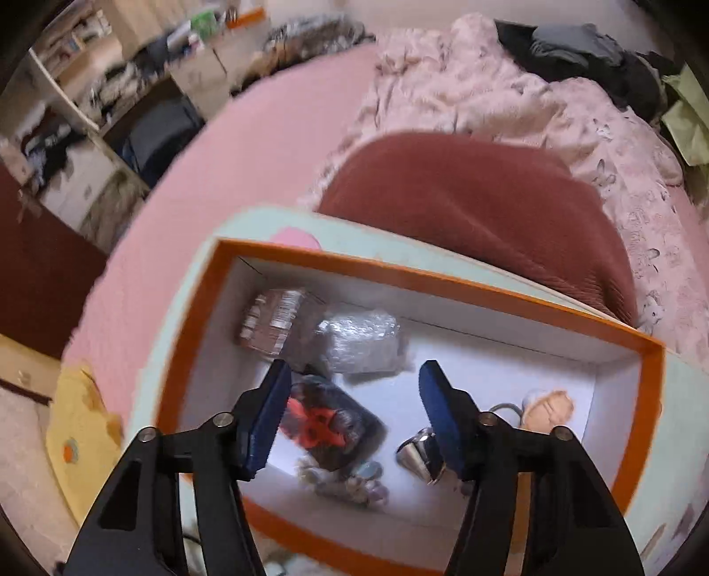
Q1. how far is it the surface at x=423, y=501 to the surface at x=154, y=177
(Unit: m) Leave out the unit.
A1. 1.854

Q2. How much extra depth does the surface at x=154, y=177 have over the surface at x=383, y=196 (m)? Leave out the unit.
A2. 1.020

Q3. Judging from the image, how far is the surface at x=463, y=286 from the surface at x=383, y=196 (m)? Leave out the unit.
A3. 0.121

Q4. Length of the straight line joining the surface at x=470, y=470 and the surface at x=565, y=275 (m)? Leave out the unit.
A4. 0.152

Q5. I'm checking: the surface at x=423, y=501 further than 0.2 metres from the camera?
A5. Nope

